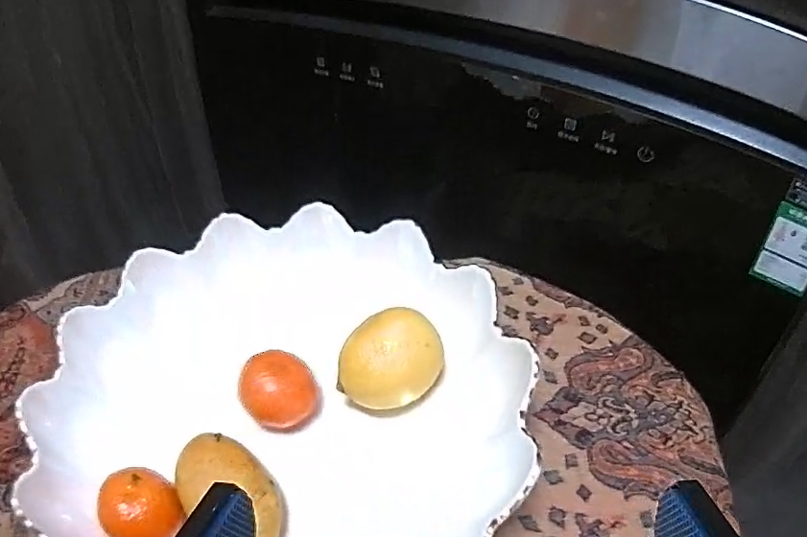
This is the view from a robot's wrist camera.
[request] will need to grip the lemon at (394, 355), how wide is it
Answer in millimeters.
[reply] 61 millimeters wide.
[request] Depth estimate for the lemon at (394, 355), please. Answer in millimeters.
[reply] It's about 318 millimeters away.
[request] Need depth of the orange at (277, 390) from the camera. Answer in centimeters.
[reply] Approximately 31.8 centimeters.
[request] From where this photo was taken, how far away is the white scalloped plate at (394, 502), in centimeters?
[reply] About 30.9 centimeters.
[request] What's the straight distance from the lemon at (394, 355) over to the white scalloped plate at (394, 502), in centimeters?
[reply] Around 8.0 centimeters, point to point.
